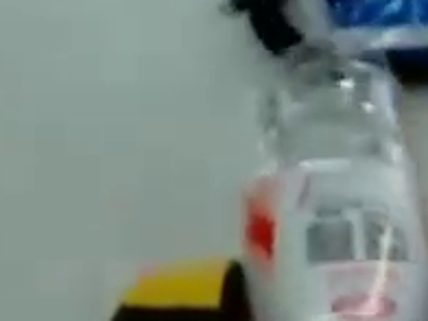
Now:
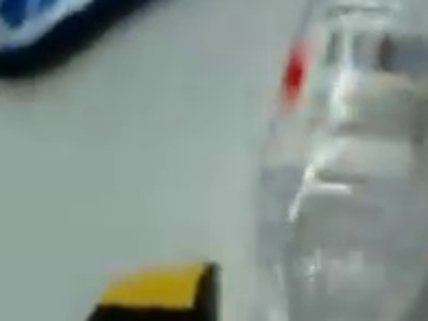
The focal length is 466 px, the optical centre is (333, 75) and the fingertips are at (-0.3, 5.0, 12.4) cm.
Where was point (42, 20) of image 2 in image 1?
[369, 37]
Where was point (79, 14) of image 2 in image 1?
[404, 53]
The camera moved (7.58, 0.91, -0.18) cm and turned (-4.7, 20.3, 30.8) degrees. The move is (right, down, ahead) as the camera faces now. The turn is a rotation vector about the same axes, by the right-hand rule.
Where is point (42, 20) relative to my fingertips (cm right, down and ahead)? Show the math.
In image 1: (369, 37)
Lens distortion: too large to triangulate
Estimated depth ≈ 19.8 cm
Right of the camera ≈ -14.5 cm
Down from the camera ≈ -2.7 cm
Offset = (right, down, depth) - fingertips = (-14.5, -2.7, 19.8) - (-0.3, 5.0, 12.4) = (-14.2, -7.7, 7.4) cm
Would closing now pinch that exact spot? no
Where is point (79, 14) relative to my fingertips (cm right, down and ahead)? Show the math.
In image 1: (404, 53)
Lens distortion: too large to triangulate
Estimated depth ≈ 20.9 cm
Right of the camera ≈ -12.8 cm
Down from the camera ≈ -3.1 cm
Offset = (right, down, depth) - fingertips = (-12.8, -3.1, 20.9) - (-0.3, 5.0, 12.4) = (-12.5, -8.1, 8.5) cm
Would closing now pinch that exact spot? no
